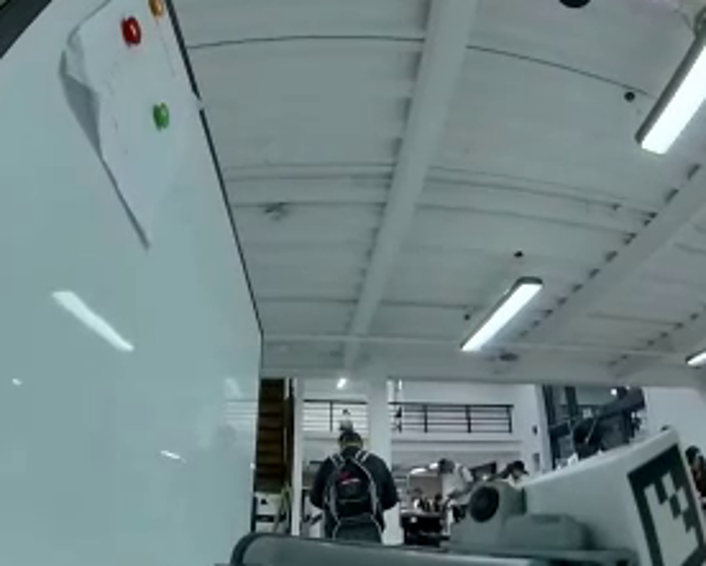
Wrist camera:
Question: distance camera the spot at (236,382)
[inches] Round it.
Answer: It's about 32 in away.

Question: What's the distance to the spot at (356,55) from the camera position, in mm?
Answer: Somewhere near 1714 mm.

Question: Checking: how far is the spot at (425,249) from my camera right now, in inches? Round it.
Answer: The spot at (425,249) sits about 115 in away.

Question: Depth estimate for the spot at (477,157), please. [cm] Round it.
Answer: Maybe 225 cm.

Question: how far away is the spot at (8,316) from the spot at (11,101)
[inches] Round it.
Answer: Best guess: 5 in.

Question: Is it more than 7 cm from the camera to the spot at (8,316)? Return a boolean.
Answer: true

